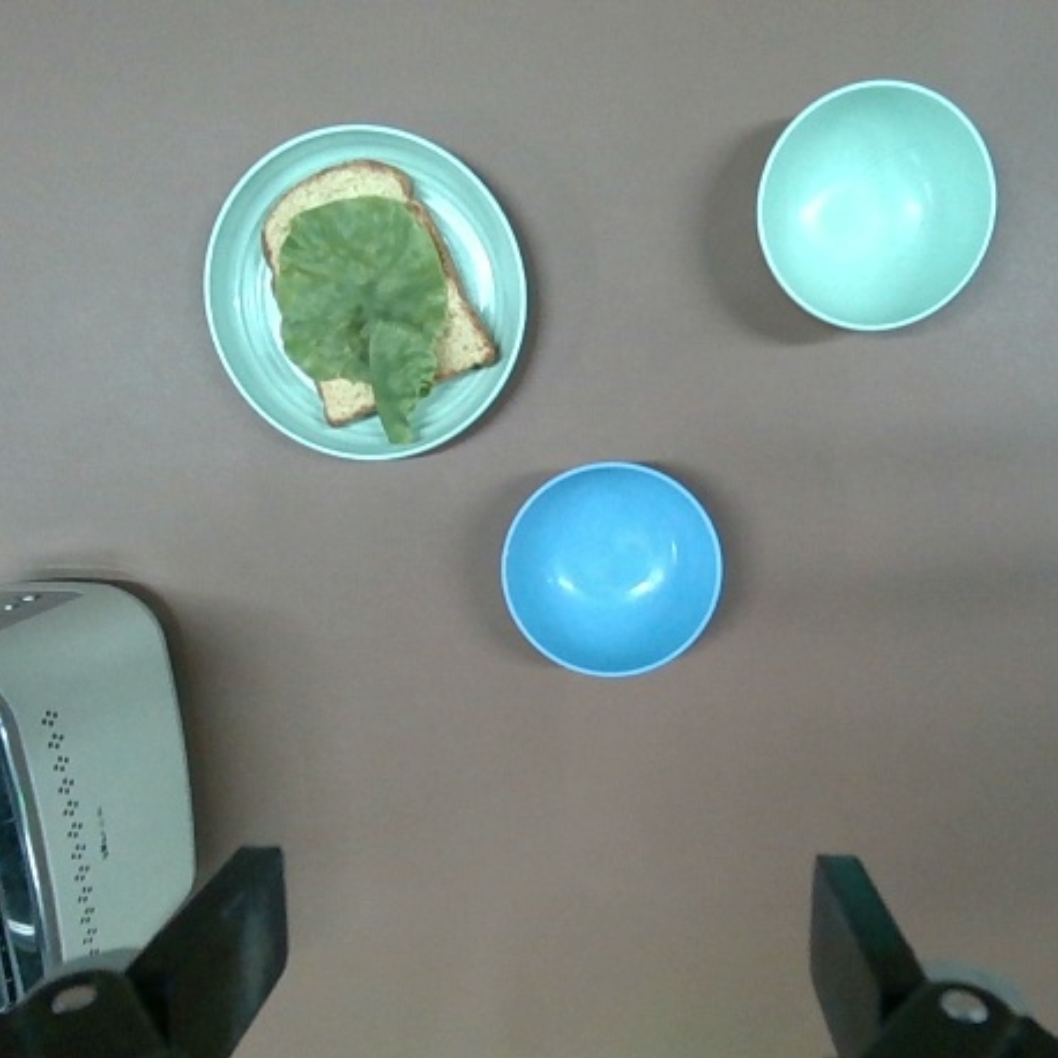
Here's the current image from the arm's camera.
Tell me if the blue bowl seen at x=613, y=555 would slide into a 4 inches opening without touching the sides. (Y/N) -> N.
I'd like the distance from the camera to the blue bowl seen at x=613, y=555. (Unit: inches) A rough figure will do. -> 24
